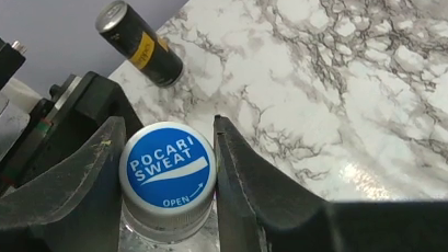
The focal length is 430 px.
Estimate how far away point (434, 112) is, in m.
0.41
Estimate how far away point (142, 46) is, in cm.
59.2
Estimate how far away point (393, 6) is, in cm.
51.0
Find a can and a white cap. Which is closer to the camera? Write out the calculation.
Can: pixel (121, 25), depth: about 56.3 cm
White cap: pixel (169, 161), depth: about 12.7 cm
Compare the depths: 12.7 < 56.3
Answer: white cap
